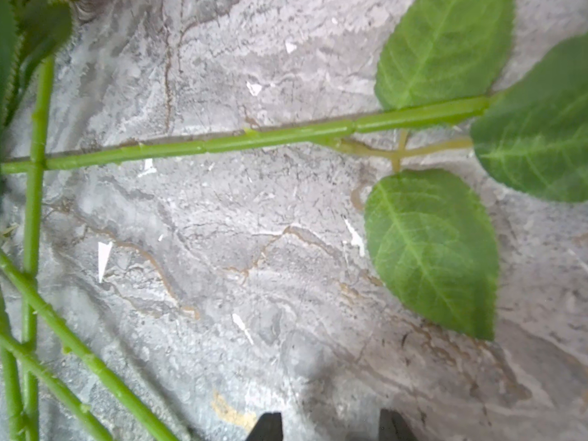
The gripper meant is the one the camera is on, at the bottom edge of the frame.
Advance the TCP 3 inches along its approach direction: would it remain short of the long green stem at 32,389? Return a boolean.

False

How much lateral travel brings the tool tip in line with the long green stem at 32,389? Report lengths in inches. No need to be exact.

6 left

